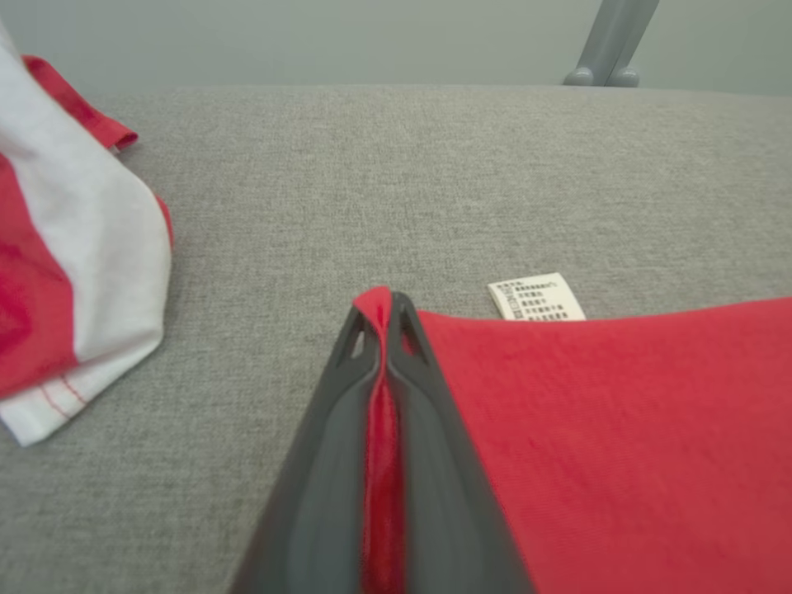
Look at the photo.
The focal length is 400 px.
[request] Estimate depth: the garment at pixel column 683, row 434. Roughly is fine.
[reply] Around 4 inches
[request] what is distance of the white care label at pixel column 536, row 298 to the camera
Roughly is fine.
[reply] Around 5 inches
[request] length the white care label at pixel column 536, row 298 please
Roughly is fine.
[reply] Around 1 inch
